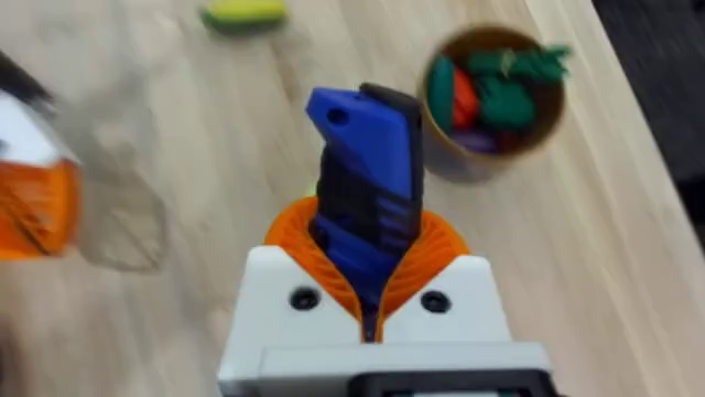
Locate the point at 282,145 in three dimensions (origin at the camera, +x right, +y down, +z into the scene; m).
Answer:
(-0.080, -0.051, 0.433)

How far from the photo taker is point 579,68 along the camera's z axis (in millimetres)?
497

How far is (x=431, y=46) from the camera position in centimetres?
47.5

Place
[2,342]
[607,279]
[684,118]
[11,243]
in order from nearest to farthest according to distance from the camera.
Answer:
[11,243] → [2,342] → [607,279] → [684,118]

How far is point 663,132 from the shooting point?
135.3cm

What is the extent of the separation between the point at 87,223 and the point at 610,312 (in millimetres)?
562

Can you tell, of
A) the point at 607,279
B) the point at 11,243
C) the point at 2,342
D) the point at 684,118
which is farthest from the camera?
the point at 684,118

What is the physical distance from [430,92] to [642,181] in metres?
0.29

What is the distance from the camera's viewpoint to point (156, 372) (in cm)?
38.2

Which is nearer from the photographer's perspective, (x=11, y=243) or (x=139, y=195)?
(x=11, y=243)

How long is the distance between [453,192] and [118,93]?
37.2cm

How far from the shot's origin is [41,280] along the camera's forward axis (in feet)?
1.25

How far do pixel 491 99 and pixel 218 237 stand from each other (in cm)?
31.3

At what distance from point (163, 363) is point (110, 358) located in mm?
48

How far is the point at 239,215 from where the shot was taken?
415mm

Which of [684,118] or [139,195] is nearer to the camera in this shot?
[139,195]

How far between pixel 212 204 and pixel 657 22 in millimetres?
1689

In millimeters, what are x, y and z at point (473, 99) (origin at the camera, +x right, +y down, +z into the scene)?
(120, -96, 417)

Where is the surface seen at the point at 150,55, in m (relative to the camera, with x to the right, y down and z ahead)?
(-0.221, -0.146, 0.430)

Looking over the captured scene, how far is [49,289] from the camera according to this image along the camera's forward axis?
382 millimetres

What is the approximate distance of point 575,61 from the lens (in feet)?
1.63

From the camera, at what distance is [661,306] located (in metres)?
0.46
